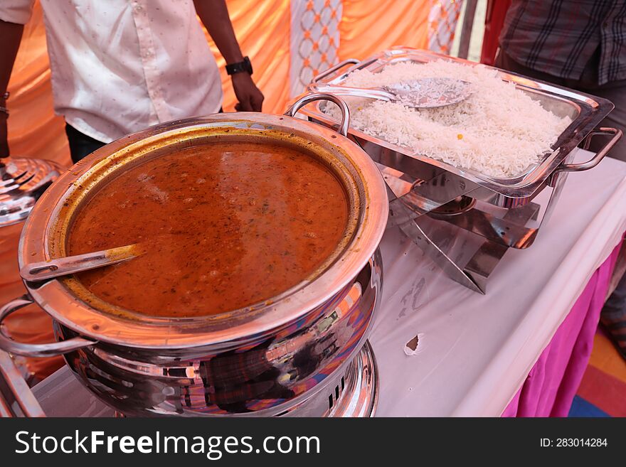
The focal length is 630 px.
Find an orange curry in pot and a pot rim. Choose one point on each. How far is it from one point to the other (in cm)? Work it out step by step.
Orange curry in pot: pixel (213, 229), depth ≈ 74.2 cm
Pot rim: pixel (215, 323), depth ≈ 61.9 cm
Gap across the image ≈ 9.6 cm
Depth gap = 74.2 − 61.9 = 12.3 cm
Straight-line distance = √(gap across the image² + depth gap²) = √(9.6² + 12.3²) = 15.6 cm
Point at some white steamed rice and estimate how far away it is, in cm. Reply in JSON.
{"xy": [460, 126], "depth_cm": 102.0}
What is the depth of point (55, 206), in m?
0.732
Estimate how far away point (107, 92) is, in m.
1.170
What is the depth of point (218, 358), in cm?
64.1
